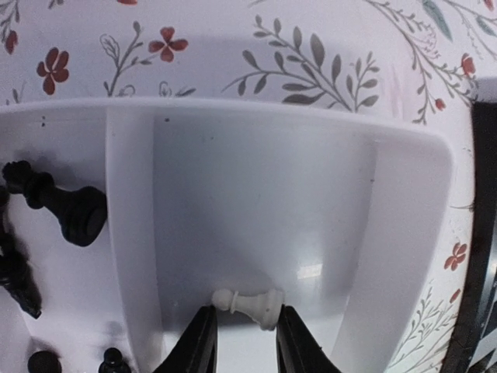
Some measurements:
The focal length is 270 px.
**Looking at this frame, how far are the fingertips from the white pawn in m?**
0.009 meters

